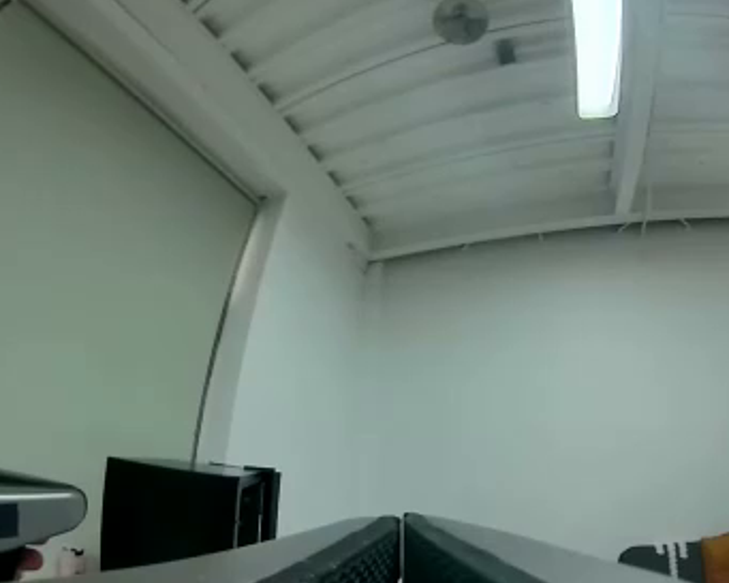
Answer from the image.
Looking at the spot at (x=441, y=458) and the spot at (x=172, y=449), the camera sits closer to the spot at (x=172, y=449).
The distance from the camera to the spot at (x=531, y=208) comes out to 216 cm.
Measured point to point, the spot at (x=426, y=475) and the spot at (x=381, y=385) are 73 cm apart.
Of the pair the spot at (x=426, y=475) and the spot at (x=381, y=385), the one farther out is the spot at (x=381, y=385).
The 3D distance between the spot at (x=539, y=411) and the spot at (x=494, y=150) comes to 165 cm.
The camera sees the spot at (x=539, y=411) at a depth of 169 cm.
In this image, the depth of the spot at (x=494, y=150) is roughly 187 cm.
